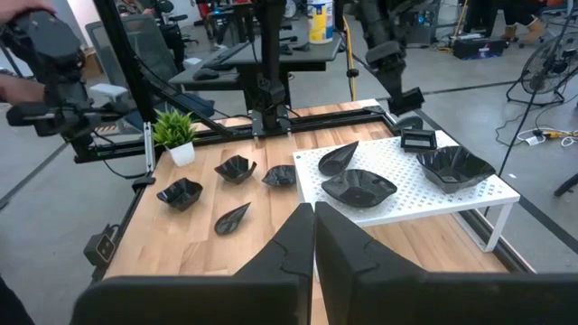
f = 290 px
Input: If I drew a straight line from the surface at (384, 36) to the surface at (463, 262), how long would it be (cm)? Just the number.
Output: 42.2
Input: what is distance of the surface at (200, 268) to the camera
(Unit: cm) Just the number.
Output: 54.6
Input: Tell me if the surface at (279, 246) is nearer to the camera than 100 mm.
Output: yes
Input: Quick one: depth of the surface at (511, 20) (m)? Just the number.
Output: 3.889
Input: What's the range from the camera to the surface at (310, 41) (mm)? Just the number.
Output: 1308
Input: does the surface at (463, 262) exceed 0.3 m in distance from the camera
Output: yes
